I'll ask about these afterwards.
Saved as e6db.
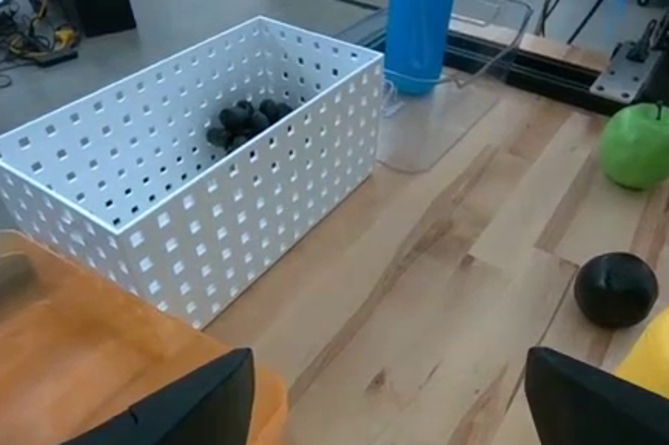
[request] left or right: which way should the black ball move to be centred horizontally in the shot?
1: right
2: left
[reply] 2
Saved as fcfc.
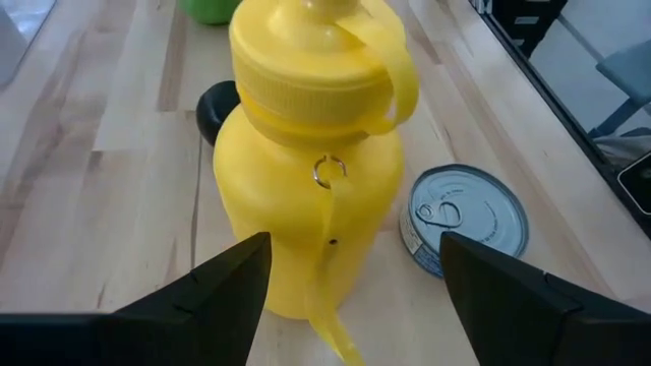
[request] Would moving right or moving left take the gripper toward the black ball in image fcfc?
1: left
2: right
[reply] 1
